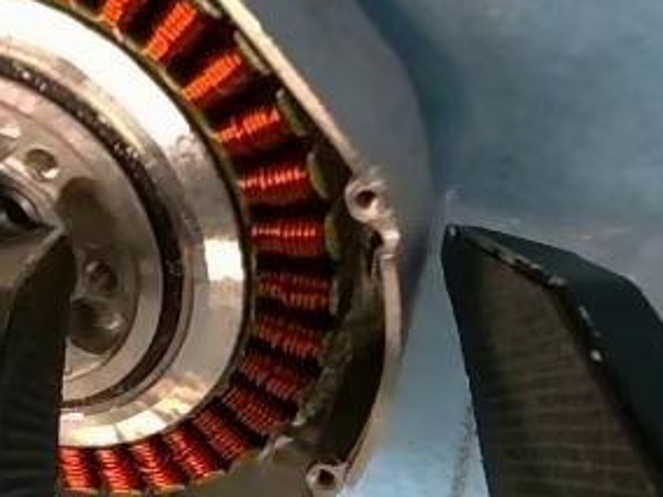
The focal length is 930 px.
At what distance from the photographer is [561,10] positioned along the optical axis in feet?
0.336

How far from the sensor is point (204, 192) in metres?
0.096

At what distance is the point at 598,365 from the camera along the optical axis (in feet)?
0.252

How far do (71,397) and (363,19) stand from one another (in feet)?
0.192

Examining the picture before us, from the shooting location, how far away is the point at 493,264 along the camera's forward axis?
103mm

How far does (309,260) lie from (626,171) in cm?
3.8

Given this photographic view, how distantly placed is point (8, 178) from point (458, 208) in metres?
0.054

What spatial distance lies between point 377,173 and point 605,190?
3.3 cm

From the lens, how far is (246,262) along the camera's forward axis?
100 mm

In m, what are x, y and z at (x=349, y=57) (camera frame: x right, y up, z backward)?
(0.002, 0.020, -0.096)

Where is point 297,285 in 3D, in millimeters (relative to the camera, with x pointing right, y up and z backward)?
(-4, -4, -102)

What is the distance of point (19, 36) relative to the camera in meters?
0.091

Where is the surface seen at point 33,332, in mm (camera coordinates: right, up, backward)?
(-29, -8, -87)

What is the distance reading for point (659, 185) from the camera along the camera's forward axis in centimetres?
10.9

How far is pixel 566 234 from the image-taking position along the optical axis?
114mm

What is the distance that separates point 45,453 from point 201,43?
0.143 feet

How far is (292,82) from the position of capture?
0.086 m

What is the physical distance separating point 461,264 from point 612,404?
0.041 m
